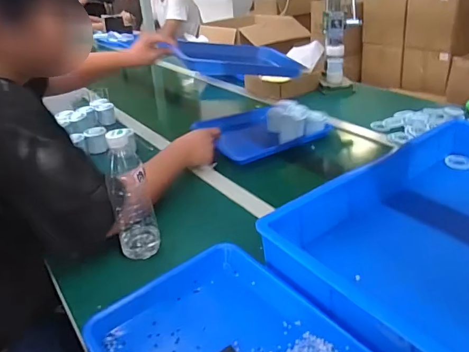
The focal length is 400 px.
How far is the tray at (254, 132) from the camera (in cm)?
113.1
